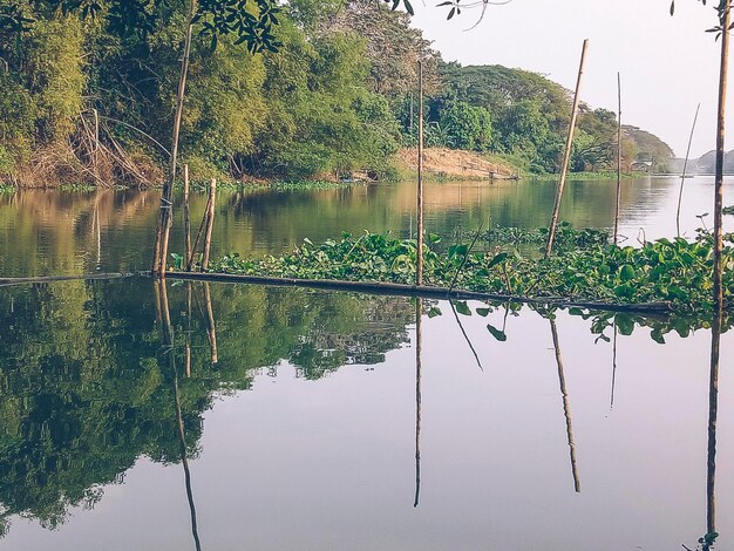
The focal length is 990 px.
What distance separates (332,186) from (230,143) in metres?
7.42

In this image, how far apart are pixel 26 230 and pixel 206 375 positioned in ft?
39.4

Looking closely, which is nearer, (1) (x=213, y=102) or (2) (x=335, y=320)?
(2) (x=335, y=320)

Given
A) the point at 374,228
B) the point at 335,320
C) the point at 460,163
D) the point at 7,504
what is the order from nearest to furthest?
the point at 7,504 < the point at 335,320 < the point at 374,228 < the point at 460,163

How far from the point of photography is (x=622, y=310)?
33.7ft

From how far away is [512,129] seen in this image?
2992 inches

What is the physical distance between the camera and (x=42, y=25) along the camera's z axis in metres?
28.7

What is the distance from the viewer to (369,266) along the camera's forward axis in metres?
11.9

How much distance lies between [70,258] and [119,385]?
7945 mm

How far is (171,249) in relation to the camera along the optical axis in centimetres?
1631

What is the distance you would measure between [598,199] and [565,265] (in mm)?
26850

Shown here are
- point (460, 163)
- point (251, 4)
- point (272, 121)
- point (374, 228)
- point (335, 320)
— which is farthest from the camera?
point (460, 163)

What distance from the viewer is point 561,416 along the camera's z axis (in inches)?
256

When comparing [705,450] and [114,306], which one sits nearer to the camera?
[705,450]

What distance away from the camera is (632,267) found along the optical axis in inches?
419

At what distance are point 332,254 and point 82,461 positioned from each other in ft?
24.8

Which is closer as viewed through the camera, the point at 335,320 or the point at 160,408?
the point at 160,408

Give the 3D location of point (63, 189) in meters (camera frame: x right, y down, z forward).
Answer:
(-9.59, -2.73, 31.41)

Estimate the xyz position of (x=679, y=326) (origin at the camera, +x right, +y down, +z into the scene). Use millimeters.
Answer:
(3030, 495, 9625)

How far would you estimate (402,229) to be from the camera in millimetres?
21234

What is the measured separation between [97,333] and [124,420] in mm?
2767

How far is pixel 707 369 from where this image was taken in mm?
7934

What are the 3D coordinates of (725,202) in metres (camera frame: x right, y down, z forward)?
(12.89, -2.64, 35.72)
